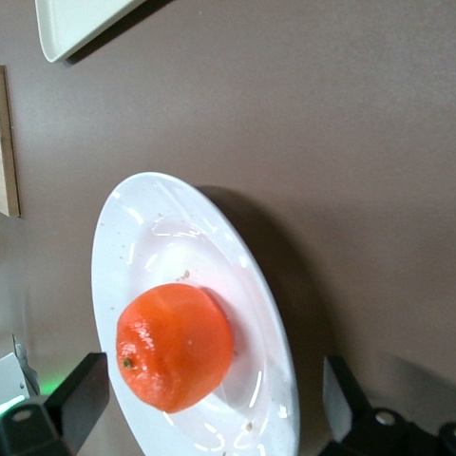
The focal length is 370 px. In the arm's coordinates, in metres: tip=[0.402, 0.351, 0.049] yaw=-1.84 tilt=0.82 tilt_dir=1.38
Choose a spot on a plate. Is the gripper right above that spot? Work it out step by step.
Plate: pixel (161, 233)
Where the gripper would land: (270, 338)
Offset right in the image: about -0.114 m
Offset up in the image: about 0.039 m
Image right, in the arm's axes = (cos(yaw), sin(yaw)) = (cos(-1.84), sin(-1.84)) = (-0.266, -0.964)
Image up, in the arm's axes = (-sin(yaw), cos(yaw)) = (0.964, -0.266)
Move = offset right * image right + offset up * image up = -0.114 * (-0.266, -0.964) + 0.039 * (0.964, -0.266) = (0.068, 0.100) m
Target = tip + move = (0.402, 0.351) + (0.068, 0.100) = (0.470, 0.451) m
Length of the move = sqrt(0.068^2 + 0.100^2) = 0.121 m
Lined up (within 0.02 m)? 0.121 >= 0.02, so no
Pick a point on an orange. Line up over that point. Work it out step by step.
Orange: pixel (175, 336)
Where the gripper would land: (270, 338)
Offset right in the image: about -0.046 m
Offset up in the image: about -0.005 m
Image right, in the arm's axes = (cos(yaw), sin(yaw)) = (cos(-1.84), sin(-1.84)) = (-0.266, -0.964)
Image up, in the arm's axes = (-sin(yaw), cos(yaw)) = (0.964, -0.266)
Move = offset right * image right + offset up * image up = -0.046 * (-0.266, -0.964) + (-0.005) * (0.964, -0.266) = (0.007, 0.046) m
Target = tip + move = (0.402, 0.351) + (0.007, 0.046) = (0.409, 0.397) m
Length of the move = sqrt(0.007^2 + 0.046^2) = 0.047 m
Lined up to begin with (within 0.02 m)? 0.047 >= 0.02, so no
